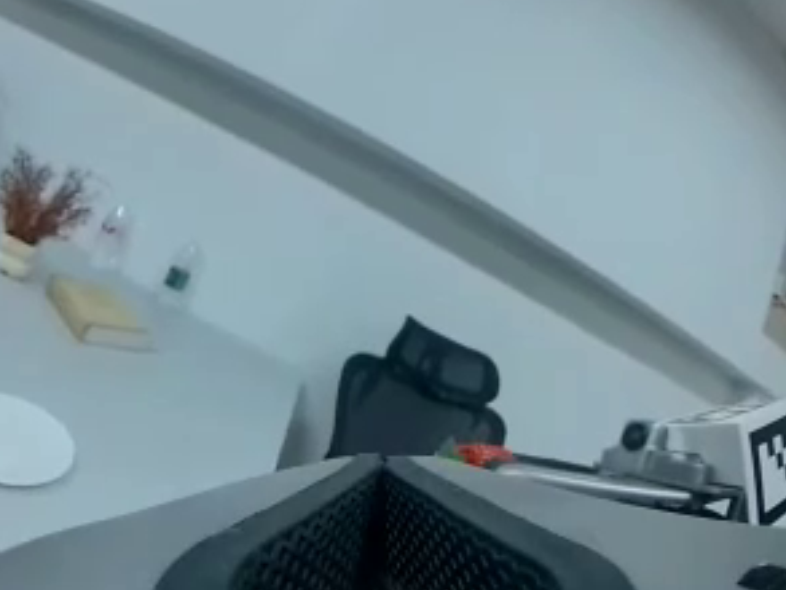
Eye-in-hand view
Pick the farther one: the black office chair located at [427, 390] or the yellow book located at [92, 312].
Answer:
The black office chair
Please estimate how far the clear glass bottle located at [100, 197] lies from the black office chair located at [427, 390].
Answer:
1176 mm
